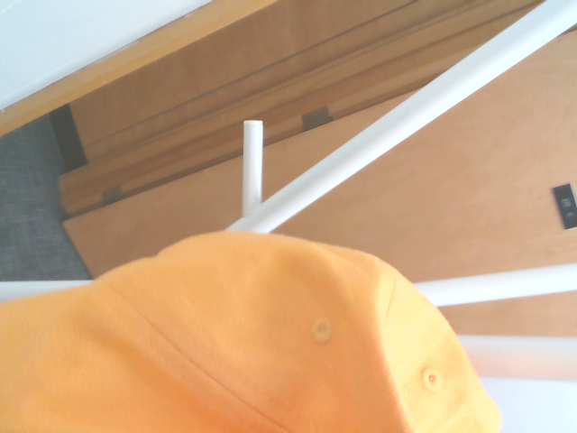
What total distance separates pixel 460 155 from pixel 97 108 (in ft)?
3.541

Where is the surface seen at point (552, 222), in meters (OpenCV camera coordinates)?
(0.629, 0.025, 1.323)

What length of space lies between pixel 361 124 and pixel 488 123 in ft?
1.031

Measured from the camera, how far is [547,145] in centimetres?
131.1

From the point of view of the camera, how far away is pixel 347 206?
1494mm

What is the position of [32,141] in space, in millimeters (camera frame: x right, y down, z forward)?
(-772, -212, 1653)

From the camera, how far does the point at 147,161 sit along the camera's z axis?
5.386ft

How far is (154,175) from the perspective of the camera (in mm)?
1636

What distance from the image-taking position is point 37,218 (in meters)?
1.615

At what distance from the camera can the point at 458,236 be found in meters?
1.401

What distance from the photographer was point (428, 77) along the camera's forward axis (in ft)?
4.653

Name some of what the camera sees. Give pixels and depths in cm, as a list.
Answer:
- peg (253, 166): 34.6 cm

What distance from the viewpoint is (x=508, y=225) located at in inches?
53.44

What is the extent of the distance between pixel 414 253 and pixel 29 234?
1.081 meters

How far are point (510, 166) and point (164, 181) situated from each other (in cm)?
95.7
